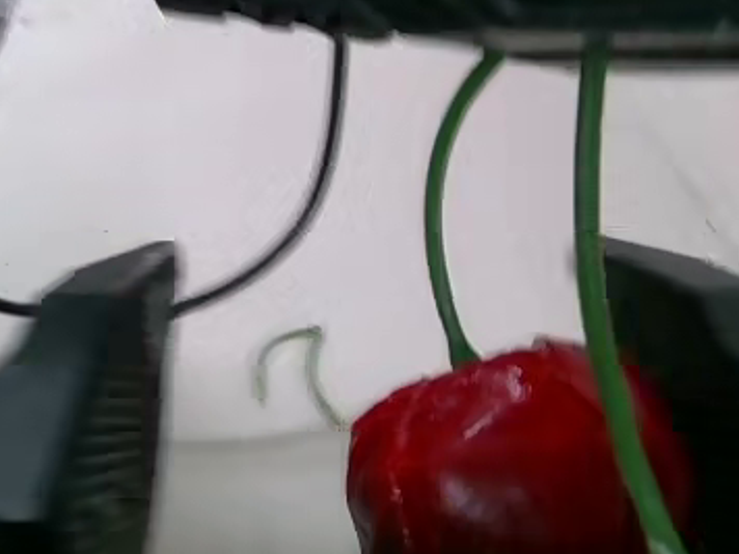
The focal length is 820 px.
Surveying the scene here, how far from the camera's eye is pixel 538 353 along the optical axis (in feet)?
0.244

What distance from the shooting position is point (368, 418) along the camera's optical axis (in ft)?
0.247

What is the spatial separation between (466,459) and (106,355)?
3.2 cm

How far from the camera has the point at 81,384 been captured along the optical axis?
67mm

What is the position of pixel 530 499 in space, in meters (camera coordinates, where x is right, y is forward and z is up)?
(0.013, 0.069, -0.018)

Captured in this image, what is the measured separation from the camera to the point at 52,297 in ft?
0.253

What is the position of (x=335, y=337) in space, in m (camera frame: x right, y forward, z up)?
(-0.015, 0.352, -0.025)

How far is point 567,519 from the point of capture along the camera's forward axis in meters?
0.068

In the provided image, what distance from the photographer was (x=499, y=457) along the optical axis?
6.9cm

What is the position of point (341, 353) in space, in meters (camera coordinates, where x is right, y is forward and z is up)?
(-0.012, 0.347, -0.032)

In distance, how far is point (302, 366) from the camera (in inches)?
13.45

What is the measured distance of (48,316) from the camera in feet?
0.245

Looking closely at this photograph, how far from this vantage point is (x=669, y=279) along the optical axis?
0.083m
